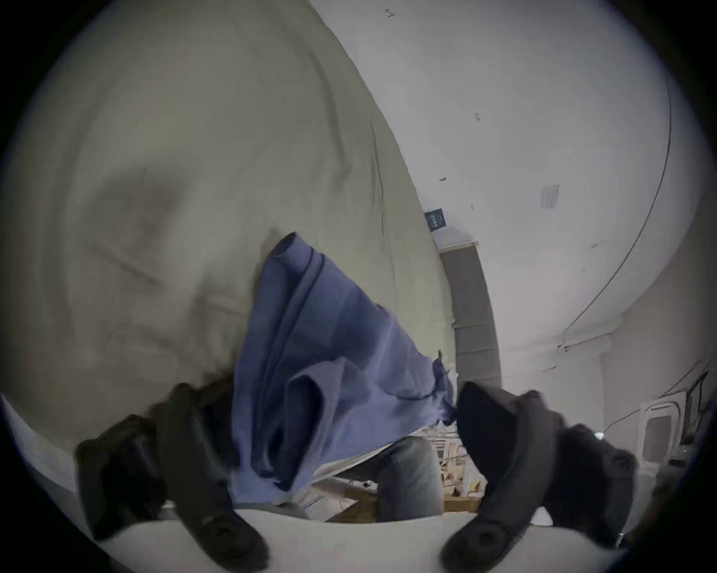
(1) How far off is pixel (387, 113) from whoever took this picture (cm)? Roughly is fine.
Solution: 81 centimetres, roughly.
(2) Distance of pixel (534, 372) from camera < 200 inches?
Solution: yes
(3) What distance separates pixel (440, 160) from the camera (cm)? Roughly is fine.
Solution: Looks like 101 centimetres.
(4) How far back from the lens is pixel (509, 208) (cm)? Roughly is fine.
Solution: Maybe 120 centimetres.
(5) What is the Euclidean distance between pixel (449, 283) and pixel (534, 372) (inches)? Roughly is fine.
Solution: About 137 inches apart.
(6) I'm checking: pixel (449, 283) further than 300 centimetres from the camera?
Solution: no
